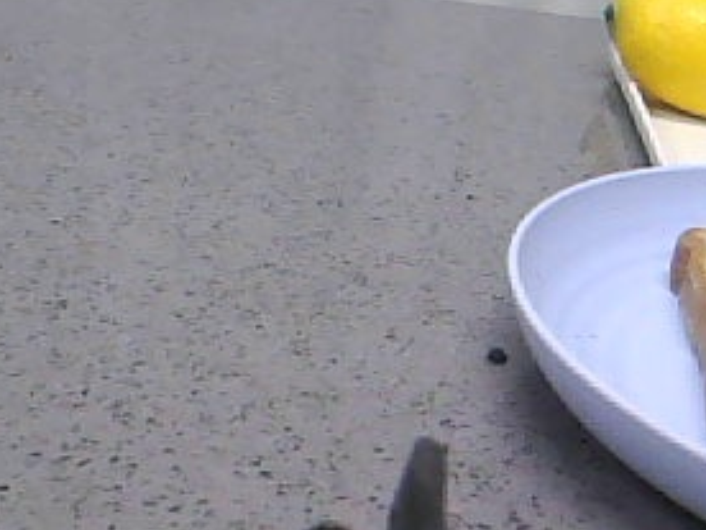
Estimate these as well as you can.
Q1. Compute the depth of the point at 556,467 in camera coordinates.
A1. roughly 0.285 meters

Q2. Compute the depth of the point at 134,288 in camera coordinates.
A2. roughly 0.352 meters

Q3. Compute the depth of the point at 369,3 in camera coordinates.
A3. roughly 0.721 meters

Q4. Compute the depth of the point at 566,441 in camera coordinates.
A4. roughly 0.296 meters

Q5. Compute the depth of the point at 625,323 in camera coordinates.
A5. roughly 0.346 meters

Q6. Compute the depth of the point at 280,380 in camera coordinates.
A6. roughly 0.311 meters

